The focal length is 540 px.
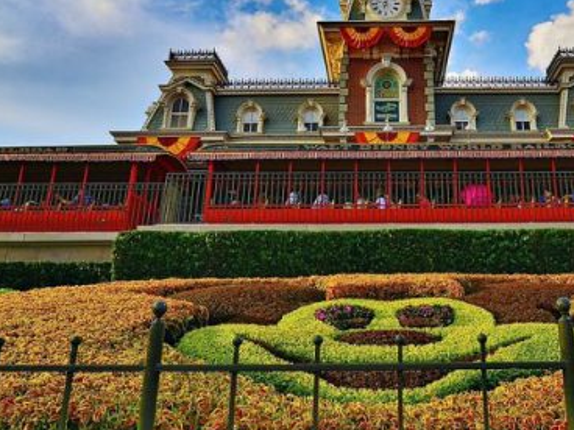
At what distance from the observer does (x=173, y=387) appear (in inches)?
226

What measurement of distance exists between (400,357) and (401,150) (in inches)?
591

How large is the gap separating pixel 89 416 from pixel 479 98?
28.6m

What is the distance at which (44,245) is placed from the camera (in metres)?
16.7

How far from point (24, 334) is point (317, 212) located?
978cm

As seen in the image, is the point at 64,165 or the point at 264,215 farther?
the point at 64,165

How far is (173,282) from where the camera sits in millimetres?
11776

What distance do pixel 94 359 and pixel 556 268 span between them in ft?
33.7

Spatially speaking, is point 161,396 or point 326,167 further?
point 326,167

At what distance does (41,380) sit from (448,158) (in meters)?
14.1

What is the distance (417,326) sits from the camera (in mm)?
8020

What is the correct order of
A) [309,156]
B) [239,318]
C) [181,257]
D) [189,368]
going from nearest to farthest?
1. [189,368]
2. [239,318]
3. [181,257]
4. [309,156]

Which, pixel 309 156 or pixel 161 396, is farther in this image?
pixel 309 156

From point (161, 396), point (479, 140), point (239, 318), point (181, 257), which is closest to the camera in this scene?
point (161, 396)

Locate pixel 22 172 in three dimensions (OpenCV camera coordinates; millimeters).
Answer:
(-8498, -1482, 19700)

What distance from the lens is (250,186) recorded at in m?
18.9

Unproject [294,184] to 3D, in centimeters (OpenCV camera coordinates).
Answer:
(32, -108, 1894)

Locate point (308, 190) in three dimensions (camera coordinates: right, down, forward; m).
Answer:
(0.80, -0.86, 18.85)

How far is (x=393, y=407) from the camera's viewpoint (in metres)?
4.86

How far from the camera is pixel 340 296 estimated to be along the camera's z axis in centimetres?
1006

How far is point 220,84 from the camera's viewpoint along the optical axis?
33.2 metres

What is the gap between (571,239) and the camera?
40.4ft

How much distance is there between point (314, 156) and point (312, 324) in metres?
10.6
